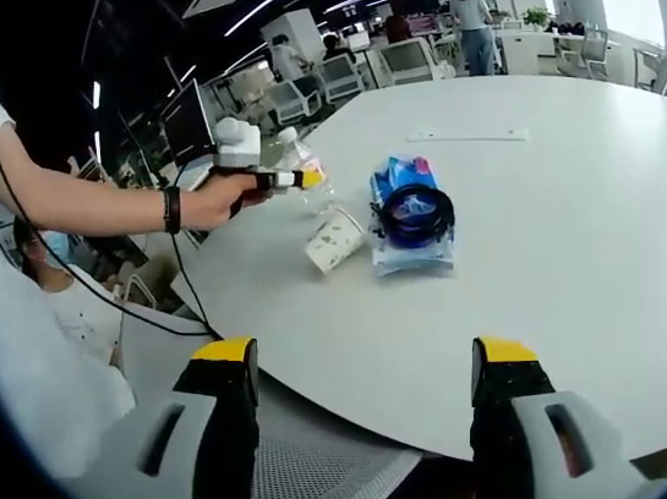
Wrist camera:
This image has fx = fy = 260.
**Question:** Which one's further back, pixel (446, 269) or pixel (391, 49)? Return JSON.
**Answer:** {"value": "pixel (391, 49)"}

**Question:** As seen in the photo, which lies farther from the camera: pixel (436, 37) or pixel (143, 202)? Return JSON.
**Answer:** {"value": "pixel (436, 37)"}

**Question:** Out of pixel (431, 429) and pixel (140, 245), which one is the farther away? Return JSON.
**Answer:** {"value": "pixel (140, 245)"}

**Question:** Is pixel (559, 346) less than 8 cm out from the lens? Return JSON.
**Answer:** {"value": false}

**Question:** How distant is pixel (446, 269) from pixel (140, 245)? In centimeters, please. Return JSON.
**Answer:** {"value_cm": 195.7}

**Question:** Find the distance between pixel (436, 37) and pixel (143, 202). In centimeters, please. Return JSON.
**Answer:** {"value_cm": 346.6}

